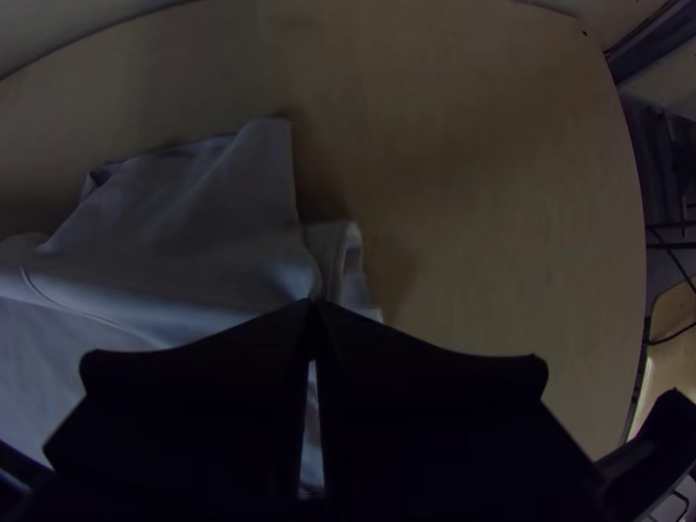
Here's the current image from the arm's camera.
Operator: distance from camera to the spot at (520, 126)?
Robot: 20.9 centimetres
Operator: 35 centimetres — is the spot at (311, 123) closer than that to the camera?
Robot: yes
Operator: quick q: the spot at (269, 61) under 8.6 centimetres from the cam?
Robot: no
